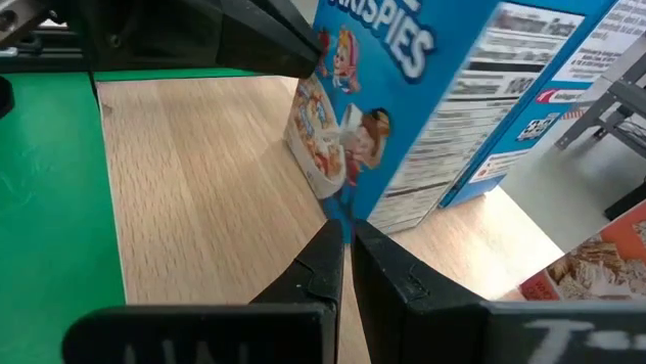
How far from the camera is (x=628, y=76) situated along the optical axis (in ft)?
6.879

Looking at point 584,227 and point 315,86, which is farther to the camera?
point 584,227

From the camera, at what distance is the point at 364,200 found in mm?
121

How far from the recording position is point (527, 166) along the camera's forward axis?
209.2 centimetres

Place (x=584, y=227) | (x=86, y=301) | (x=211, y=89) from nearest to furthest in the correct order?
(x=211, y=89)
(x=86, y=301)
(x=584, y=227)

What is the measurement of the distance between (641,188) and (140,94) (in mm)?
2431

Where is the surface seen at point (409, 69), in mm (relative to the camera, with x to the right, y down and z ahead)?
(24, -31, 92)

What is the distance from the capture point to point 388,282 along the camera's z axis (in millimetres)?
65

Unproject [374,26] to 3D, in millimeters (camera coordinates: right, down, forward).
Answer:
(15, -47, 99)

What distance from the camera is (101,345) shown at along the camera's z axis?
0.115 ft

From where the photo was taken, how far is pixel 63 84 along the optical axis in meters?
0.359

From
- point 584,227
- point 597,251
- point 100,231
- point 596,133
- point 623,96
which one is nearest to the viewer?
point 597,251

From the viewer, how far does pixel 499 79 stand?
0.094 metres

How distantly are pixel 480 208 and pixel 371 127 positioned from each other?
103 millimetres

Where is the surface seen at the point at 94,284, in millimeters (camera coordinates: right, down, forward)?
(-165, 74, 237)

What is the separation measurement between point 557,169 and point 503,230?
2.451m

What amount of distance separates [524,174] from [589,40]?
222.8 centimetres

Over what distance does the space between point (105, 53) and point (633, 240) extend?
0.189 metres

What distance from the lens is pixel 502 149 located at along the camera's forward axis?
142 millimetres

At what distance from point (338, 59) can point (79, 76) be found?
1.285 feet

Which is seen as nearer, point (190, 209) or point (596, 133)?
point (190, 209)

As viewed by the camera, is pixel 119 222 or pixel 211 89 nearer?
pixel 119 222

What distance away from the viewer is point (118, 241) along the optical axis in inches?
4.58
